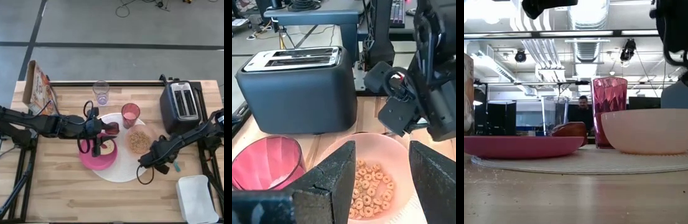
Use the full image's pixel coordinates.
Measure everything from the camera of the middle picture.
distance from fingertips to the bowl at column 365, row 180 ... 0.299 meters.
